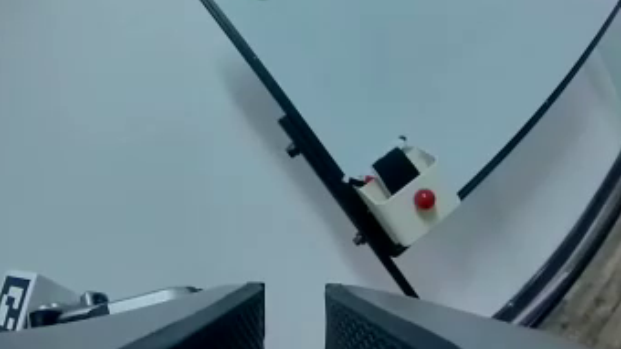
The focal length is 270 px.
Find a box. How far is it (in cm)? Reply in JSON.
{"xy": [404, 194], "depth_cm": 38.0}
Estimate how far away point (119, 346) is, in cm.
5.1
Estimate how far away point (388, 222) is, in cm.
39.0
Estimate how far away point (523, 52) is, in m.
0.508
